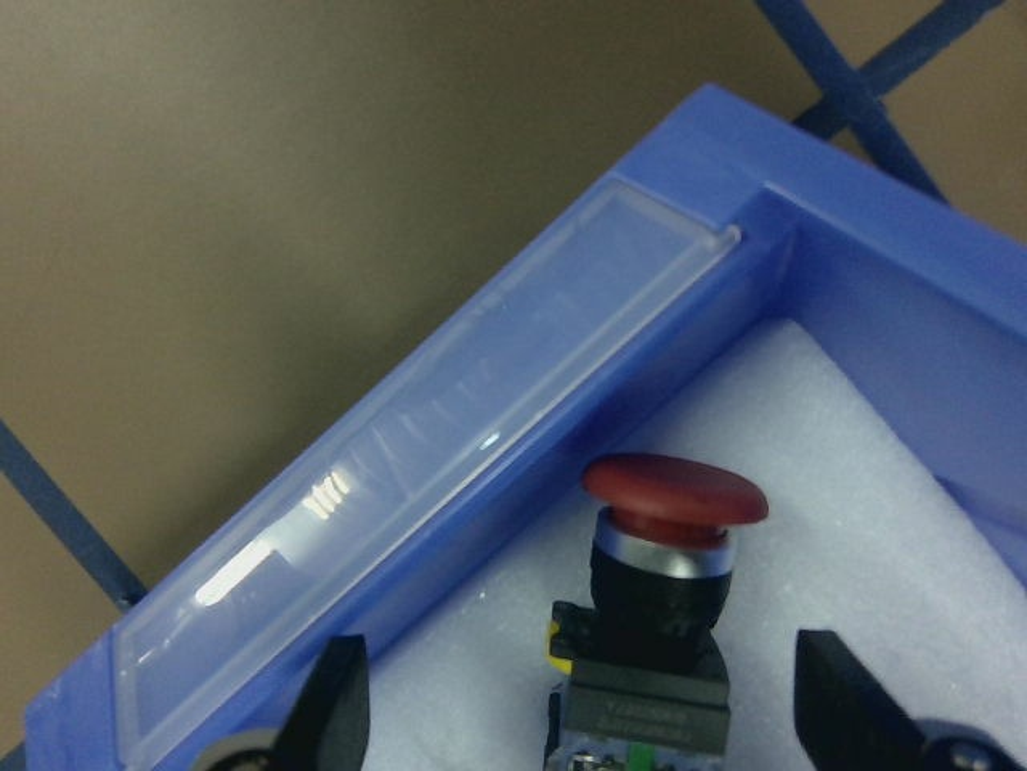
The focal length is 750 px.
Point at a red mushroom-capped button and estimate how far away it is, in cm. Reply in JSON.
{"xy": [671, 501], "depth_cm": 14.6}
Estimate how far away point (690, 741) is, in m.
0.147
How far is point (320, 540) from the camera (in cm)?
14.8
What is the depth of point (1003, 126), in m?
0.201
